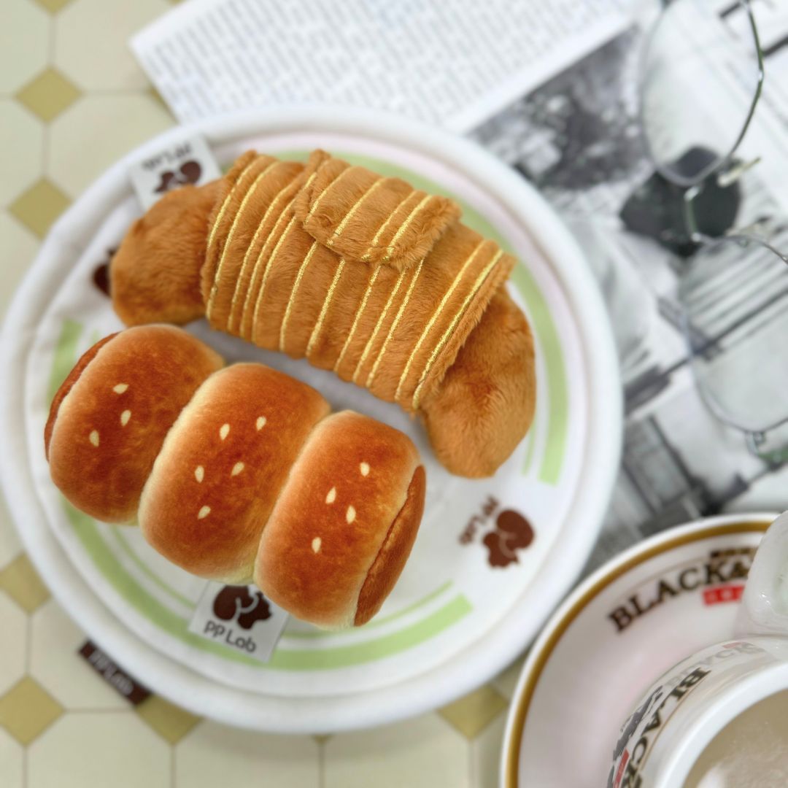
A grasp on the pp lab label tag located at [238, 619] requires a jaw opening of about 0.026 m.
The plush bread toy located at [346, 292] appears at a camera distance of 0.259 m.
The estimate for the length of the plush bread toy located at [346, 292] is 0.111 m.
